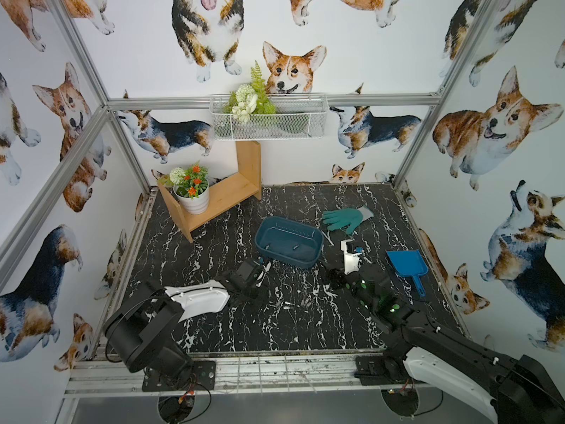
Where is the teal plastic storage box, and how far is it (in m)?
(290, 242), 1.053 m
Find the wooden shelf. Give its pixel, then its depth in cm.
(226, 194), 113.8 cm
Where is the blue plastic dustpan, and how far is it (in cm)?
(407, 263), 97.8 cm
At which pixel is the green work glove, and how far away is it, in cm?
(335, 219), 109.8 cm
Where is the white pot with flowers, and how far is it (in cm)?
(191, 186), 94.1 cm
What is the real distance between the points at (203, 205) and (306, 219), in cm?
43.2
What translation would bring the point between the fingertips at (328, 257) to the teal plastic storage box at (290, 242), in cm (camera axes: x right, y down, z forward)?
-9.6, -1.8, 21.9
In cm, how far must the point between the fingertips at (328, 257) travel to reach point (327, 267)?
9.9
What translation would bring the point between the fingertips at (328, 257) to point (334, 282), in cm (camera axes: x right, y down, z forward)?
-0.7, 5.3, -9.4
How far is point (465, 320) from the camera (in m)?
0.893
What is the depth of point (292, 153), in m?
1.148
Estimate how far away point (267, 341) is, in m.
0.814
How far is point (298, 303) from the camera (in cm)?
88.4
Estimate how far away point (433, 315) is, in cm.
86.1
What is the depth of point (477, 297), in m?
0.833
